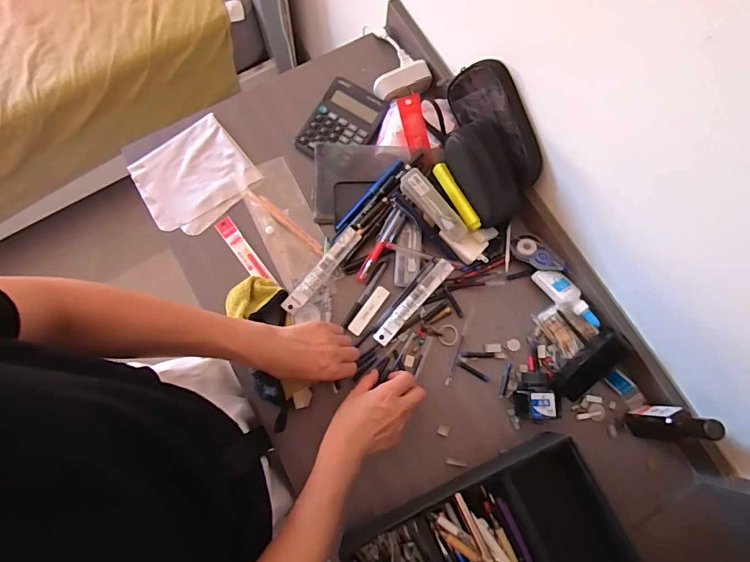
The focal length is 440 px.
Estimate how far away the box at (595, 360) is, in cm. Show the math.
Edge pixels: (557, 395), (622, 336)
Actual size ≈ 12.0 cm
Size in pixels = √((622 − 557)² + (395 − 336)²) = 88 px
Depth = focal length × actual size / size in pixels = 440 × 12.0 / 88 = 60.0 cm
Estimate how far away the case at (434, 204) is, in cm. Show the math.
Edge pixels: (404, 174), (466, 236)
Actual size ≈ 12.6 cm
Size in pixels = √((466 − 404)² + (236 − 174)²) = 88 px
Depth = focal length × actual size / size in pixels = 440 × 12.6 / 88 = 63.0 cm
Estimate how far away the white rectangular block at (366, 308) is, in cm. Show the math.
Edge pixels: (385, 288), (352, 333)
Actual size ≈ 8.0 cm
Size in pixels = √((385 − 352)² + (333 − 288)²) = 56 px
Depth = focal length × actual size / size in pixels = 440 × 8.0 / 56 = 62.9 cm
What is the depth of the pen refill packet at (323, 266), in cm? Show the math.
Edge pixels: (359, 229), (288, 313)
Actual size ≈ 16.0 cm
Size in pixels = √((359 − 288)² + (313 − 229)²) = 110 px
Depth = focal length × actual size / size in pixels = 440 × 16.0 / 110 = 64.0 cm
